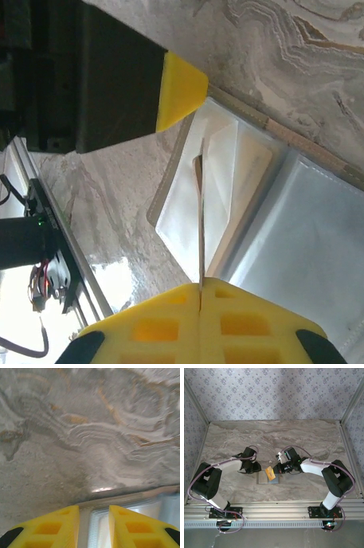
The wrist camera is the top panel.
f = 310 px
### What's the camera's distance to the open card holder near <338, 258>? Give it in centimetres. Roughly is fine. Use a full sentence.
The depth of the open card holder near <338, 258> is 12 centimetres.

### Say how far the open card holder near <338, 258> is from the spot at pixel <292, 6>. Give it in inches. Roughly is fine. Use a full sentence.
The actual distance between the open card holder near <338, 258> and the spot at pixel <292, 6> is close to 5 inches.

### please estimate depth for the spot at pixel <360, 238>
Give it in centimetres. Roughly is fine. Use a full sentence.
The spot at pixel <360, 238> lies at roughly 12 centimetres from the camera.

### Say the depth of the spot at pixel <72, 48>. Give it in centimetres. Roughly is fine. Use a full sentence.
The distance between the lens and the spot at pixel <72, 48> is 12 centimetres.

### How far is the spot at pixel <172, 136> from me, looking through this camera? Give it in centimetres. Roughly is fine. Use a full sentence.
In this image, the depth of the spot at pixel <172, 136> is roughly 21 centimetres.

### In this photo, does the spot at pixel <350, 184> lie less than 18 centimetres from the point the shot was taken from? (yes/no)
yes

